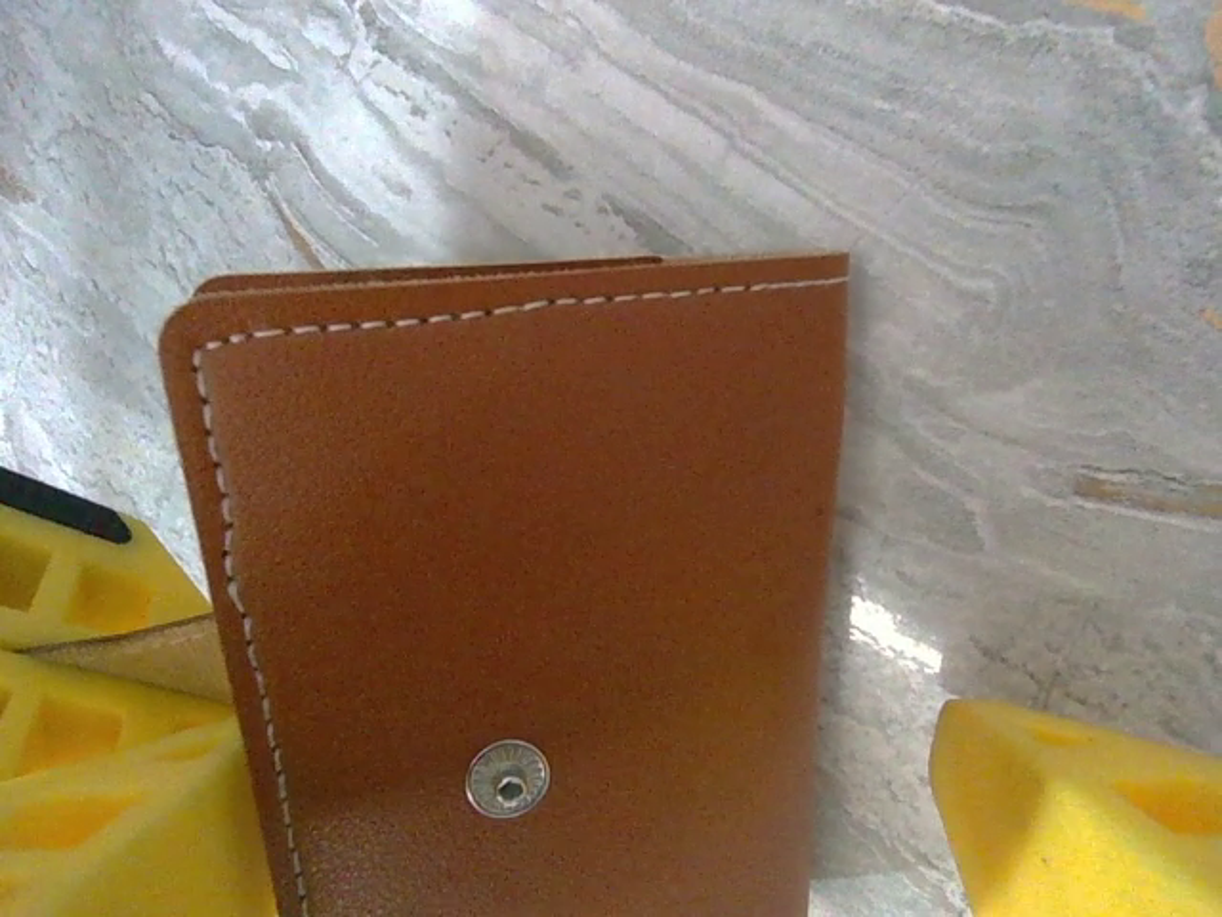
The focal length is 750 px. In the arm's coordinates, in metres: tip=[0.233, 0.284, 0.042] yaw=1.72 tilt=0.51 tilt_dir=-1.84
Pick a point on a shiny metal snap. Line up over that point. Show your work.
Shiny metal snap: pixel (510, 776)
Going straight down, the gripper lands at: (622, 741)
Offset right in the image: about -0.007 m
Offset up in the image: about 0.002 m
Image right, in the arm's axes = (cos(yaw), sin(yaw)) = (cos(1.72), sin(1.72)) = (-0.149, 0.989)
Image up, in the arm's axes = (-sin(yaw), cos(yaw)) = (-0.989, -0.149)
Move = offset right * image right + offset up * image up = -0.007 * (-0.149, 0.989) + 0.002 * (-0.989, -0.149) = (-0.001, -0.007) m
Goal = tip + move = (0.233, 0.284) + (-0.001, -0.007) = (0.232, 0.277) m
Length of the move = sqrt((-0.001)^2 + (-0.007)^2) = 0.007 m
Lined up already (within 0.02 m)? 0.007 < 0.02, so yes
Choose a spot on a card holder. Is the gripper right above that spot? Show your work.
Card holder: pixel (575, 537)
Going straight down, the gripper lands at: (622, 741)
Offset right in the image: about 0.000 m
Offset up in the image: about 0.030 m
Image right, in the arm's axes = (cos(yaw), sin(yaw)) = (cos(1.72), sin(1.72)) = (-0.149, 0.989)
Image up, in the arm's axes = (-sin(yaw), cos(yaw)) = (-0.989, -0.149)
Move = offset right * image right + offset up * image up = 0.000 * (-0.149, 0.989) + 0.030 * (-0.989, -0.149) = (-0.030, -0.004) m
Goal = tip + move = (0.233, 0.284) + (-0.030, -0.004) = (0.203, 0.280) m
Length of the move = sqrt((-0.030)^2 + (-0.004)^2) = 0.030 m
Lined up (within 0.02 m)? 0.030 >= 0.02, so no
